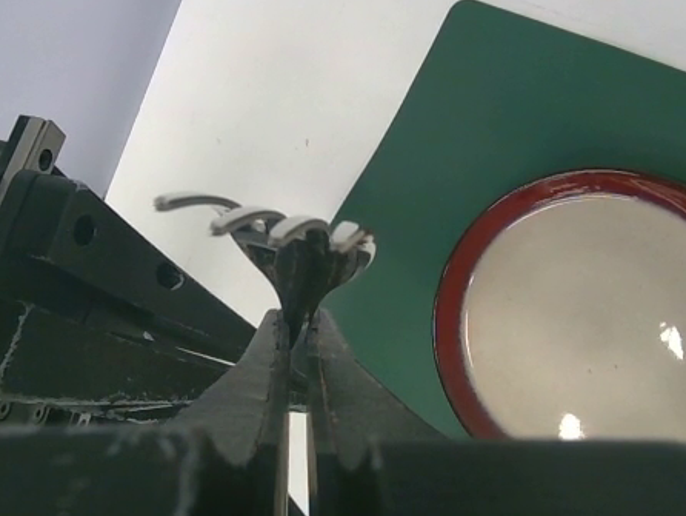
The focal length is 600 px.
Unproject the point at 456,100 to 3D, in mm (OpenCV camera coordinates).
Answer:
(84, -118, 456)

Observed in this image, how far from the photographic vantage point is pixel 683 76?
1.186 ft

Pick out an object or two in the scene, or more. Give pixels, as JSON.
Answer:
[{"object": "fork", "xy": [291, 236]}]

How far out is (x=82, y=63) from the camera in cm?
74.1

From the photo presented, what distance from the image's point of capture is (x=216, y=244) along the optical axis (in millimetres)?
625

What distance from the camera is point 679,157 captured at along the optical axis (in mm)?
360

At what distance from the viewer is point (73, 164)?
31.76 inches

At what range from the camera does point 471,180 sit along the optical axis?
0.443 m

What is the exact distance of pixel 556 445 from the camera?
0.035m

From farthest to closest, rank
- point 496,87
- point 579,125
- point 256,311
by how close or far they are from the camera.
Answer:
point 256,311 → point 496,87 → point 579,125

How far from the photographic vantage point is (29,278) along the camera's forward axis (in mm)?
143

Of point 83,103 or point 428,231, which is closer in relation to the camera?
point 428,231

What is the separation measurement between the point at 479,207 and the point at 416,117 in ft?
0.307

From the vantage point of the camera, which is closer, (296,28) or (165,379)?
(165,379)

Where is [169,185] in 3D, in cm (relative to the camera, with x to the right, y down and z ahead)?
(-20.2, -8.4, 68.7)

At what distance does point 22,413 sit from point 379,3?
45.4cm

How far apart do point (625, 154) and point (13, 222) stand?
0.353 metres

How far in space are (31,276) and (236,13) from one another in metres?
0.559
